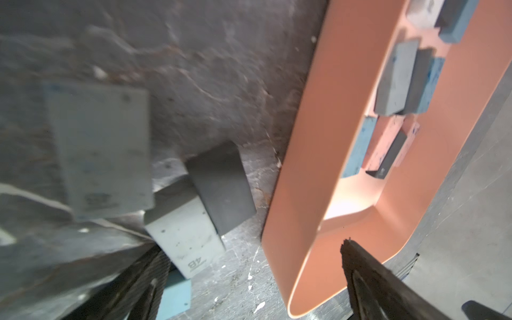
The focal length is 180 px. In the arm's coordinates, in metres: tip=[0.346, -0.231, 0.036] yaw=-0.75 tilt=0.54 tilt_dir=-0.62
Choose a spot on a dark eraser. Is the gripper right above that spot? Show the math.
Dark eraser: pixel (222, 185)
Spot straight below the gripper: (236, 224)
Error right in the image: about -0.011 m
Error up in the image: about 0.037 m
Image right, in the arm's axes = (cos(yaw), sin(yaw)) = (cos(-0.75), sin(-0.75)) = (0.732, -0.682)
Image up, in the arm's axes = (-sin(yaw), cos(yaw)) = (0.682, 0.732)
Move = error right * image right + error up * image up = -0.011 * (0.732, -0.682) + 0.037 * (0.682, 0.732) = (0.017, 0.035) m
Target = tip + move = (0.346, -0.231) + (0.017, 0.035) = (0.363, -0.196) m
Length of the move = sqrt(0.017^2 + 0.035^2) = 0.039 m
Lined up (within 0.02 m)? 0.039 >= 0.02, so no
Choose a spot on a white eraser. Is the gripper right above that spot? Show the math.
White eraser: pixel (190, 238)
Spot straight below the gripper: (236, 224)
Error right in the image: about -0.029 m
Error up in the image: about 0.015 m (measured in the arm's xy plane; from this camera angle, the point appears below the landing spot)
Image right, in the arm's axes = (cos(yaw), sin(yaw)) = (cos(-0.75), sin(-0.75)) = (0.732, -0.682)
Image up, in the arm's axes = (-sin(yaw), cos(yaw)) = (0.682, 0.732)
Move = error right * image right + error up * image up = -0.029 * (0.732, -0.682) + 0.015 * (0.682, 0.732) = (-0.011, 0.031) m
Target = tip + move = (0.346, -0.231) + (-0.011, 0.031) = (0.335, -0.200) m
Length of the move = sqrt((-0.011)^2 + 0.031^2) = 0.033 m
Lined up (within 0.02 m)? 0.033 >= 0.02, so no
